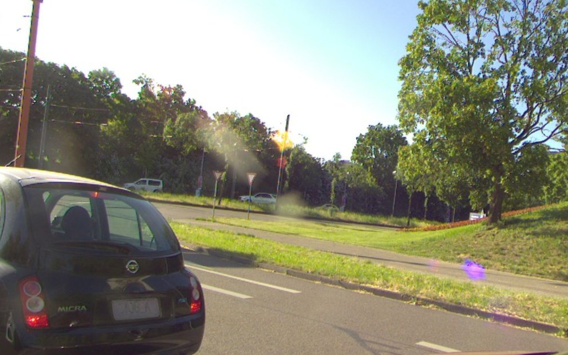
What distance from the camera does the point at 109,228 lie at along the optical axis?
4084 mm

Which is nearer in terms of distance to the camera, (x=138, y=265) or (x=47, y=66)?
(x=138, y=265)

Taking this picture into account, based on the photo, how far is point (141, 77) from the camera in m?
79.2

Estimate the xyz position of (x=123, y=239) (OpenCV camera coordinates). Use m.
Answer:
(-1.12, 0.43, 4.10)

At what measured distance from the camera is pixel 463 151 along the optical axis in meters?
21.3

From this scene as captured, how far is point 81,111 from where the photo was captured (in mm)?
68706

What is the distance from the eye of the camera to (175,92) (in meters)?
81.3

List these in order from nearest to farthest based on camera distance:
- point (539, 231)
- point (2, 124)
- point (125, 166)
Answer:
point (539, 231) → point (2, 124) → point (125, 166)

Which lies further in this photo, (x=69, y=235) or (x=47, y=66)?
(x=47, y=66)

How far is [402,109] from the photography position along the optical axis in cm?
2224

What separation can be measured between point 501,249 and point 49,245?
18.9m

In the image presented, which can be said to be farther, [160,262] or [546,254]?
[546,254]

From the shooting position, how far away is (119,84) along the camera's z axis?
7848 centimetres

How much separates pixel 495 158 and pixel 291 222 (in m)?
20.9

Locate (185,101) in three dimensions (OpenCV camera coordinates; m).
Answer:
(-13.64, -10.21, 82.64)

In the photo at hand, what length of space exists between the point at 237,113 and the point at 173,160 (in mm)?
31376

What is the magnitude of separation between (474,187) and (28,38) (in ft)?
96.8

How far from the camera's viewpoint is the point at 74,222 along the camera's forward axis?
192 inches

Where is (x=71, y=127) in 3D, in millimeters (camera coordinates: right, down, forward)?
(-23835, -5268, 67838)

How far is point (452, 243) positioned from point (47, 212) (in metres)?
20.9

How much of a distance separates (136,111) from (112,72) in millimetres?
6128

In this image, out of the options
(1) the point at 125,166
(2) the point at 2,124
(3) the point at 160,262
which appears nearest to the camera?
(3) the point at 160,262

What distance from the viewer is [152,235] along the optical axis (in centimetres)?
456
